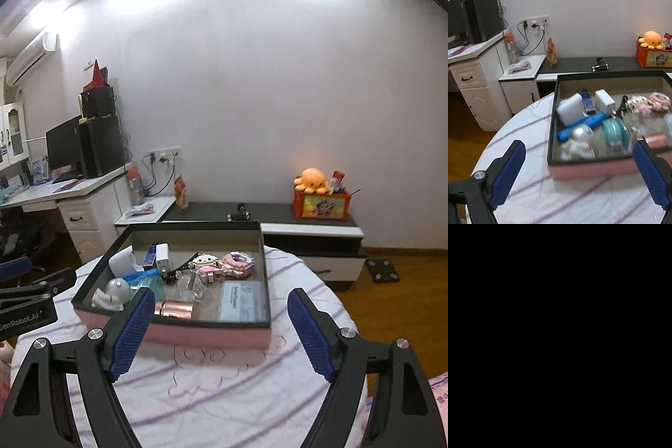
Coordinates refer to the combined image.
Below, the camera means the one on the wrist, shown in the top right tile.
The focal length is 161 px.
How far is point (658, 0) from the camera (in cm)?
102.2
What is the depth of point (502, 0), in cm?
106.7
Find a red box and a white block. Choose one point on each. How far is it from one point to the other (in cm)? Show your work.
Red box: pixel (657, 57), depth ≈ 110.9 cm
White block: pixel (570, 107), depth ≈ 30.3 cm
Difference across the image ≈ 71.3 cm
Depth difference = 110.9 - 30.3 = 80.6 cm
Distance = sqrt(difference across the image^2 + depth difference^2) = sqrt(71.3^2 + 80.6^2) = 107.6 cm
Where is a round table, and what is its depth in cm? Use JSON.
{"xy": [581, 213], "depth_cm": 18.4}
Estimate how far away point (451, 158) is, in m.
1.00
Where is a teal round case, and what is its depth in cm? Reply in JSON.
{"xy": [615, 132], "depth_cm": 24.3}
